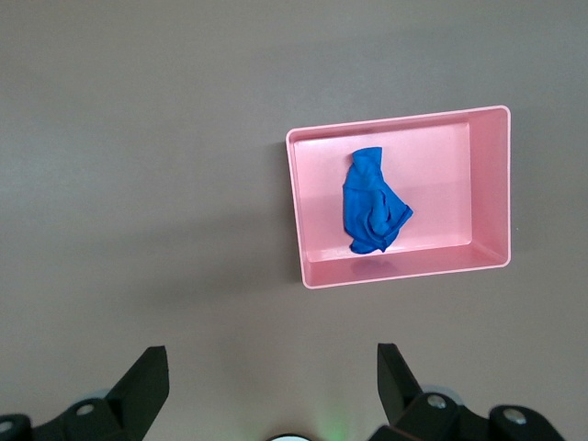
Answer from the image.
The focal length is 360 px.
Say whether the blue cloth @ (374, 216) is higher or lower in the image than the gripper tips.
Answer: The blue cloth @ (374, 216) is higher in the image.
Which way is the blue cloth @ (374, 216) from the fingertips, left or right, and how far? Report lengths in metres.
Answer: 0.143 m to the right, roughly.
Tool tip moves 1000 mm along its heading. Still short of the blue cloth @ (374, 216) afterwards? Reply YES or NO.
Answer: NO
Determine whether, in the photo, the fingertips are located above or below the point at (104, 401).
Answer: In the photo, the fingertips are above the point at (104, 401).
